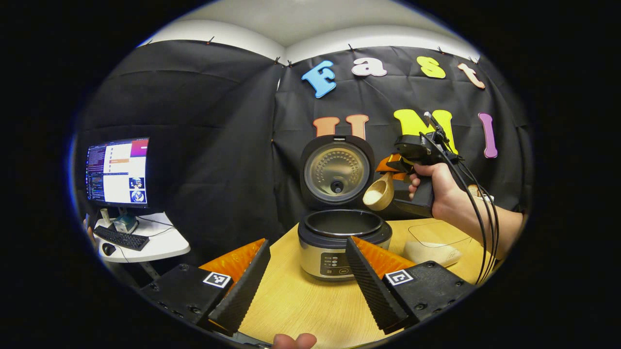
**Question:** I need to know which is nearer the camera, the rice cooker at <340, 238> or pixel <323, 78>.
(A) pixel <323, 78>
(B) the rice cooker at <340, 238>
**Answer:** (B)

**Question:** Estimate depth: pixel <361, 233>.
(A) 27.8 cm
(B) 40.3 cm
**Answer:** (A)

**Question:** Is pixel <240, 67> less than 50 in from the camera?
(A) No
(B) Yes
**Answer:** (B)

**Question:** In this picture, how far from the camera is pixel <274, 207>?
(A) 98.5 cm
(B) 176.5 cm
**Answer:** (A)

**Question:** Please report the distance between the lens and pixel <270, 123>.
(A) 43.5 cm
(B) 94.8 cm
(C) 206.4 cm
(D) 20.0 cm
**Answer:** (B)

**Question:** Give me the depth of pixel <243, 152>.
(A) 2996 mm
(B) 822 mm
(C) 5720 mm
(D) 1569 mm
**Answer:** (B)

